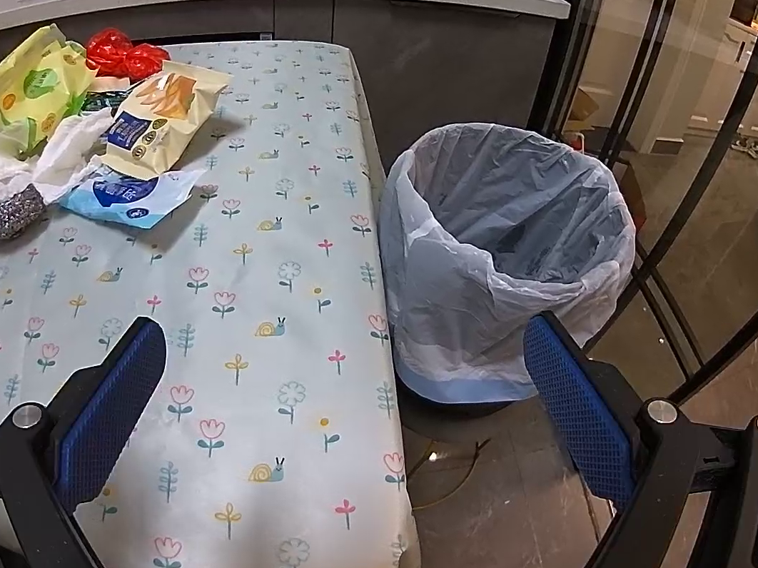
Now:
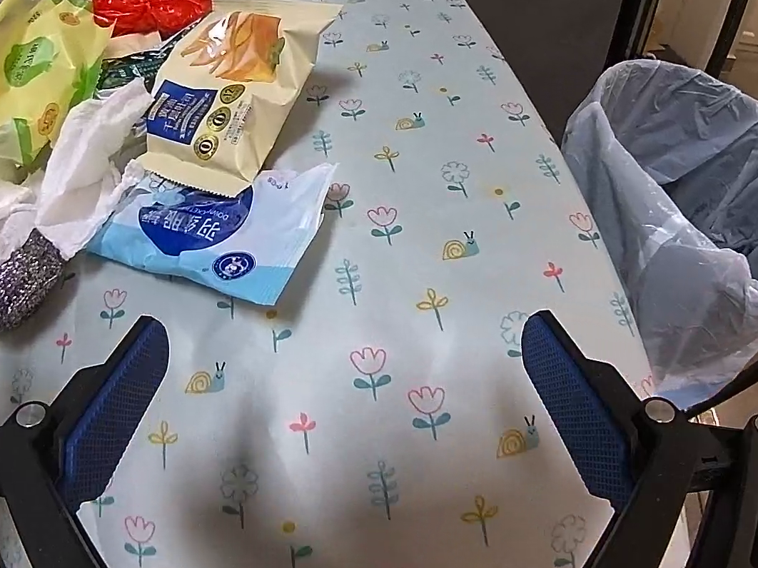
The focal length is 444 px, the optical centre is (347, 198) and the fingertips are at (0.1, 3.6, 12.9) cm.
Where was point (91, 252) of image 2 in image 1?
[61, 206]
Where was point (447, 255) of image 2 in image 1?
[260, 228]
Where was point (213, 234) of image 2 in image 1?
[130, 197]
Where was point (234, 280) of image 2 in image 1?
[135, 218]
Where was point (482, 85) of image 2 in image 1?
[329, 135]
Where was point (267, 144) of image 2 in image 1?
[174, 156]
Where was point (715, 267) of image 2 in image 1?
[454, 256]
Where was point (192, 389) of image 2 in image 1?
[100, 279]
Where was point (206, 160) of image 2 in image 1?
[137, 161]
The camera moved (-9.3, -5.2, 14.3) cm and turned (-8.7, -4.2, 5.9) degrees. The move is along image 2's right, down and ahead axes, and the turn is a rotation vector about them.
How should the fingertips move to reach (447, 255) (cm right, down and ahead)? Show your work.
Same point in image 1: (260, 228)
Lens distortion: small
Without the rotation = (260, 228) rotated by (8.7, 4.2, -5.9) degrees = (293, 168)
Shift in x = 293 - 447 = -154 px
Pixels from centre = 293 - 347 = -54 px
Depth = (focal length × move right - pixels from centre × move ahead) / shift = (444 × (-9.3) - (-54) × 14.3) / (-154) = (-4129.2 - (-772.2)) / (-154) = -3357 / (-154) = 21.8 cm
Right of the camera = (x - centre x) × depth / focal length = (447 - 347) × 21.8 / 444 = 4.9 cm
Down from the camera = (y - centre y) × depth / focal length = (255 - 198) × 21.8 / 444 = 2.8 cm
Offset = (right, down, depth) - fingertips = (4.9, 2.8, 21.8) - (0.1, 3.6, 12.9) = (4.8, -0.8, 8.9) cm
If I closed now, would that point be between the fingertips? no
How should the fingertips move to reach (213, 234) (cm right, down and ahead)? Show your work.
Same point in image 1: (130, 197)
Lens distortion: large, but it mostly cancels out here
Without the rotation = (130, 197) rotated by (8.7, 4.2, -5.9) degrees = (165, 151)
Shift in y = 151 - 234 = -83 px
Pixels from centre = 151 - 198 = -47 px
Depth = (focal length × move down - pixels from centre × move ahead) / shift = (444 × (-5.2) - (-47) × 14.3) / (-83) = (-2308.8 - (-672.1)) / (-83) = -1636.7 / (-83) = 19.7 cm
Right of the camera ≈ -6.2 cm
Down from the camera ≈ 1.7 cm
Offset = (right, down, depth) - fingertips = (-6.2, 1.7, 19.7) - (0.1, 3.6, 12.9) = (-6.3, -1.9, 6.8) cm
If I closed now, would that point be between the fingertips? no
